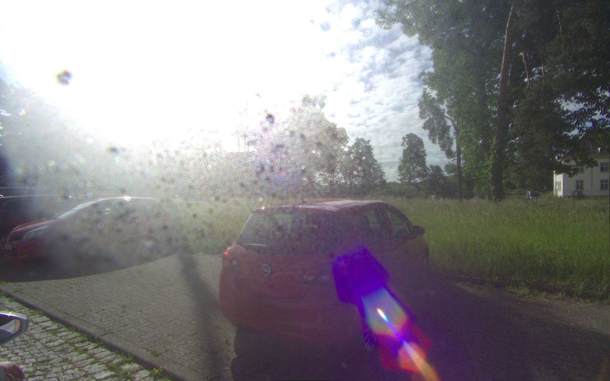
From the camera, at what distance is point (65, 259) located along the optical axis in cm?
727

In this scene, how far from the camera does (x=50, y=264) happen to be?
23.0 ft

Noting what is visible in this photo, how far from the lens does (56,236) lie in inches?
281

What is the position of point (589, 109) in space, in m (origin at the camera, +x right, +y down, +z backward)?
(19.17, -5.63, -21.07)

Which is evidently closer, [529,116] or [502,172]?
[529,116]

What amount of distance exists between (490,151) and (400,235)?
2554 cm

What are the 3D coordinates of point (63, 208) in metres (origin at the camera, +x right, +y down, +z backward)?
(-6.42, 0.31, -8.28)

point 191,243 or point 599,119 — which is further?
point 599,119

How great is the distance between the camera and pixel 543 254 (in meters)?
5.43

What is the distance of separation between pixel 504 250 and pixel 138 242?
29.1 feet

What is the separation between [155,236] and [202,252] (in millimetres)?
1892

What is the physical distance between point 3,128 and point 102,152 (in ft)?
139

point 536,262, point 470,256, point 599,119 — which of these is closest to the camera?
point 536,262

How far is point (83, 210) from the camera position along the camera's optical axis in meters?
7.74

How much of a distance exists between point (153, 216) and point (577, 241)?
32.9ft

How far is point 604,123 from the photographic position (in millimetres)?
21364

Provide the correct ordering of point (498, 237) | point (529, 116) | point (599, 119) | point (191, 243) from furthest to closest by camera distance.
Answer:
point (599, 119) > point (529, 116) > point (191, 243) > point (498, 237)

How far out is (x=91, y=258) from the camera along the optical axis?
7614 mm

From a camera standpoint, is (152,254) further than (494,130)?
No

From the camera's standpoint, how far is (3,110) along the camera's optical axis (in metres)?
32.2

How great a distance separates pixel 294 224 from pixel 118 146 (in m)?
87.0

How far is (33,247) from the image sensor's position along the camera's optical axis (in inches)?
271

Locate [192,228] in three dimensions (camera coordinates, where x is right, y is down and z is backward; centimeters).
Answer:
(-397, 110, -1098)
